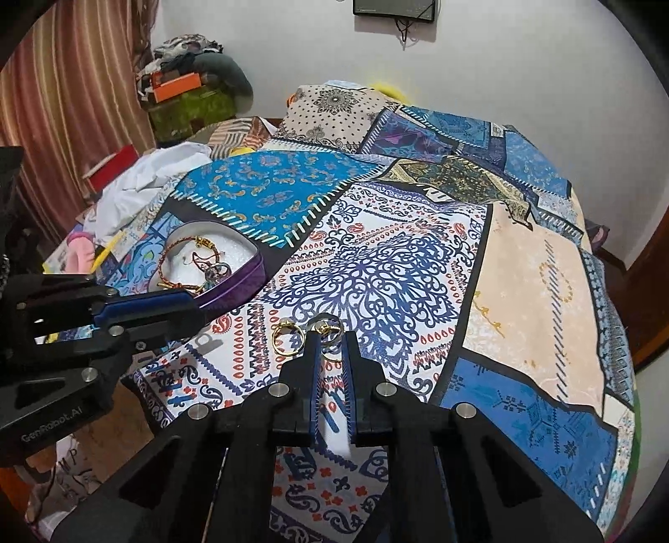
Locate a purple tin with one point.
(238, 284)
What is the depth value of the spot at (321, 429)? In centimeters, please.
10.5cm
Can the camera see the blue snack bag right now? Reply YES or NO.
NO
